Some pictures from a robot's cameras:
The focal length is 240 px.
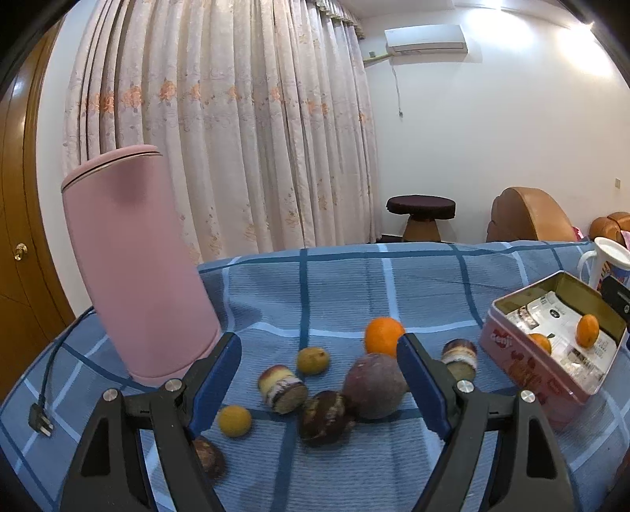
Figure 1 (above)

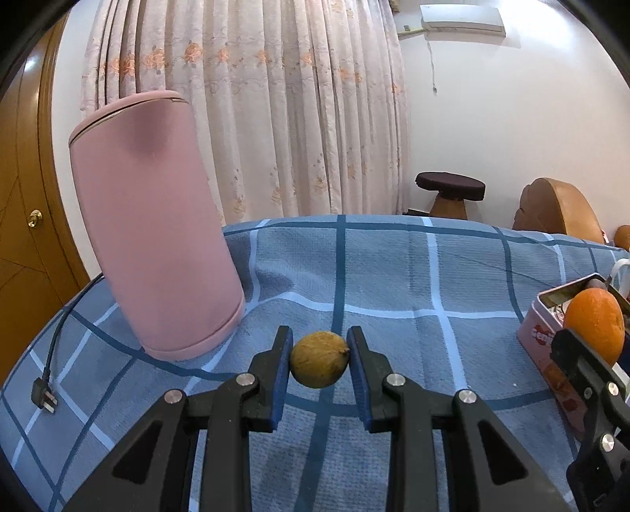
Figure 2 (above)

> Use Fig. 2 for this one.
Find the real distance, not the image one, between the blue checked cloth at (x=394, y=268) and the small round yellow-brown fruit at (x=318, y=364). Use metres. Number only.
0.182
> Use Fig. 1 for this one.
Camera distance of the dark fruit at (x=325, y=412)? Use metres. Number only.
0.138
